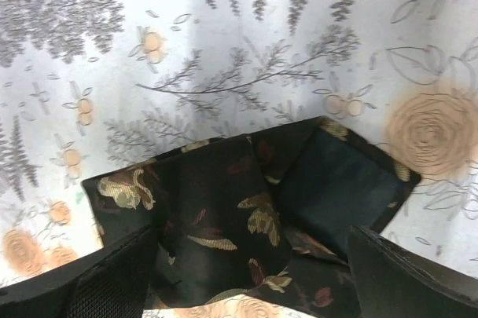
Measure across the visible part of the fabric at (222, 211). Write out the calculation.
Actual size ≈ 14.2 cm
Opposite edges: (89, 197), (383, 228)
Apparent size = √((383 - 89)² + (228 - 197)²) = 296 px
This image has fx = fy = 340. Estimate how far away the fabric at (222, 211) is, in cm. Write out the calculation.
Depth = focal length · actual size / apparent size = 340 · 14.2 / 296 = 16.3 cm
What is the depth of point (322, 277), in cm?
18.5
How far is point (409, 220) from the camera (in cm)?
17.3
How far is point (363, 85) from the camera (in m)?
0.163
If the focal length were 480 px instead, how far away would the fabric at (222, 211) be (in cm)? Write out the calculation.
Depth = focal length · actual size / apparent size = 480 · 14.2 / 296 = 23.0 cm
